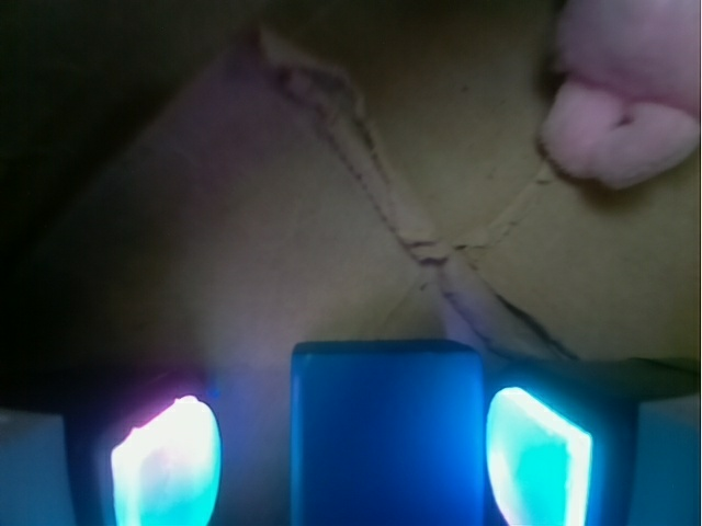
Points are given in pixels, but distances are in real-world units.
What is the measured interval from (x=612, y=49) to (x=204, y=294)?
0.093 metres

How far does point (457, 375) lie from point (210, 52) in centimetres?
8.9

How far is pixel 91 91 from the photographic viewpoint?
0.073 metres

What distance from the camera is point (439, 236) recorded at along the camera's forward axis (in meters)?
0.080

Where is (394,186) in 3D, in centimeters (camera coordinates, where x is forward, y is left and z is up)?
(8.0, -1.3, 1.8)

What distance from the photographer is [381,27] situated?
0.088 meters

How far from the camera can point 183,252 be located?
0.077 metres

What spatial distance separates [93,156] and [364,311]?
69 millimetres

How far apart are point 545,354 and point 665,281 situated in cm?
3.6

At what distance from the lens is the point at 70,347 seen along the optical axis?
0.074m

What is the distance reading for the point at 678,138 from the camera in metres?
0.062

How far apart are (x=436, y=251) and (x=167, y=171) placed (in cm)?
6.2

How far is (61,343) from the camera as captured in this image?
74 millimetres

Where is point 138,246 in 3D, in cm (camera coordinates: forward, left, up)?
(7.6, 4.2, 0.5)

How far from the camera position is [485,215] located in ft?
0.270

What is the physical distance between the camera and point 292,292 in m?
0.077

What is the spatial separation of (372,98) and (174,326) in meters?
0.069

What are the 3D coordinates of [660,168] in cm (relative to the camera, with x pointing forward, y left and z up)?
(6.6, -6.5, 2.0)
